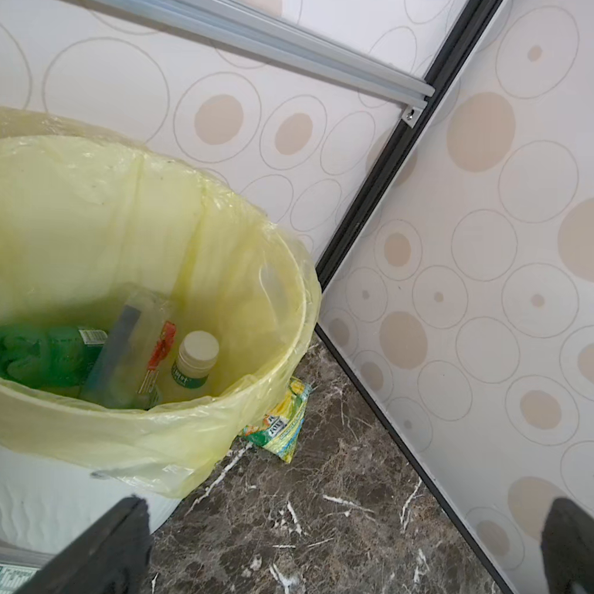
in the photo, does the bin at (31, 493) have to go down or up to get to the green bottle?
up
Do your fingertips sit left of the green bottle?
no
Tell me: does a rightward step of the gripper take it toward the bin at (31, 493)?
no
